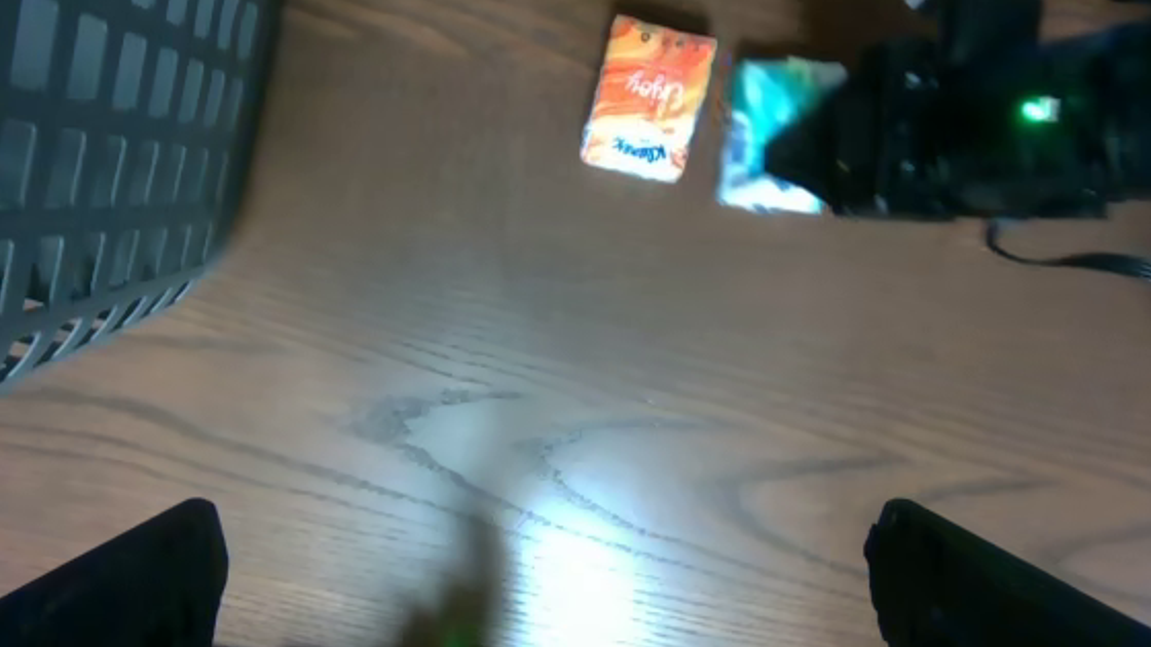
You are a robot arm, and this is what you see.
Question: Would you need to subtract from the green packet at x=771, y=130's x-coordinate to reach the centre's x?
Answer: Yes.

Question: Someone sees this photo directly on a screen. Which half, left or right, should they look at to find the green packet at x=771, y=130?
Answer: Right.

